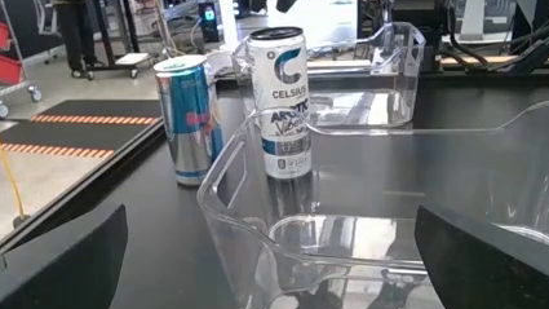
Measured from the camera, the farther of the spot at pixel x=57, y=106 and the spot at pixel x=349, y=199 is the spot at pixel x=57, y=106.
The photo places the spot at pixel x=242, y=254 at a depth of twenty-five centimetres.
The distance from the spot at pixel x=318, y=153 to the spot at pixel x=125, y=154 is twenty-eight centimetres.
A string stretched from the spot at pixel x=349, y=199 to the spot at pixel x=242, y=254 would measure seventeen centimetres.
